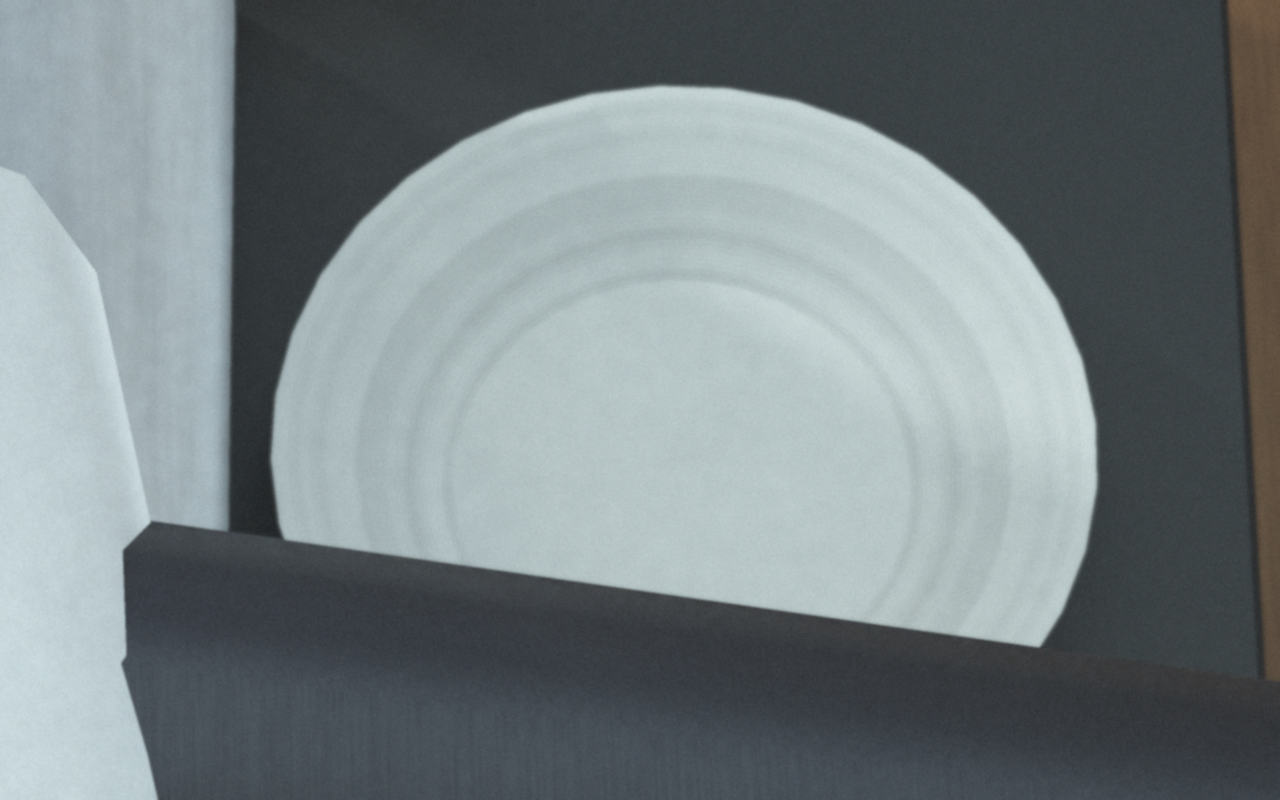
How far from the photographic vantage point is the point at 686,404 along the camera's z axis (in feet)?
3.073

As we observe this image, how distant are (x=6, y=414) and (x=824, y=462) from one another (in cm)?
48.8

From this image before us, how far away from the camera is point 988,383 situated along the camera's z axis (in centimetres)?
93.0

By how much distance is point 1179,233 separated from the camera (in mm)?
962

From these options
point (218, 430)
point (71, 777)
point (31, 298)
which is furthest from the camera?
point (218, 430)

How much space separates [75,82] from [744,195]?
36.4 centimetres

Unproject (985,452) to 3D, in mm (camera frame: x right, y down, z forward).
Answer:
(70, 11, 925)

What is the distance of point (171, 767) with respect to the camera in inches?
17.59

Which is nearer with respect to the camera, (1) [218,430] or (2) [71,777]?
(2) [71,777]

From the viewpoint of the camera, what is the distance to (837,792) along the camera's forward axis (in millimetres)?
476

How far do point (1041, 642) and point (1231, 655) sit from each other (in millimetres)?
47

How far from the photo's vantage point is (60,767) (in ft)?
1.425

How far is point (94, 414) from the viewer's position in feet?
1.549

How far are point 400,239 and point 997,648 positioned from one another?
1.419ft

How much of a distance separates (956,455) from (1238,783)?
1.408 feet

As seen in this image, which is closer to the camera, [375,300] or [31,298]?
[31,298]

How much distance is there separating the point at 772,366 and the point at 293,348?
99mm

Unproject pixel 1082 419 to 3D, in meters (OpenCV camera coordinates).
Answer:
(0.089, 0.004, 0.916)

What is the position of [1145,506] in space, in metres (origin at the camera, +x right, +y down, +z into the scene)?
(0.103, 0.022, 0.933)

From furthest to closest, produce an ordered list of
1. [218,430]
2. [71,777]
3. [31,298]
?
1. [218,430]
2. [31,298]
3. [71,777]

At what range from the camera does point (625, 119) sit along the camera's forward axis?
3.110 feet

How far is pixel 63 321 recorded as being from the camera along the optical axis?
0.472 metres
